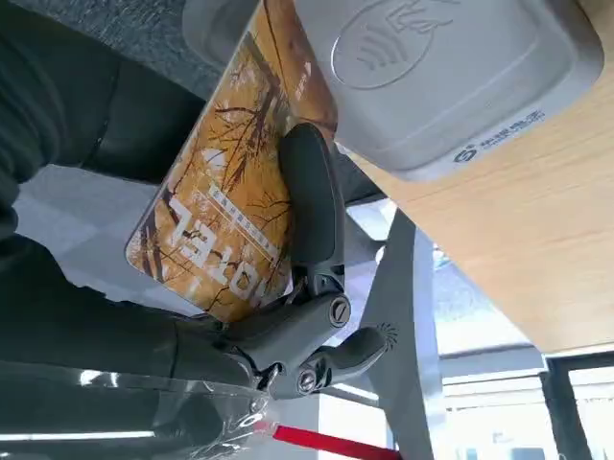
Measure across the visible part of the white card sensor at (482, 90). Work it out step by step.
True size ≈ 8.7 cm
Edges: (331, 90), (586, 90)
Size in the image = 586 - 331 = 255 px
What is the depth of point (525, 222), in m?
0.260
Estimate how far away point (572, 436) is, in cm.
338.5
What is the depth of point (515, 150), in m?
0.201
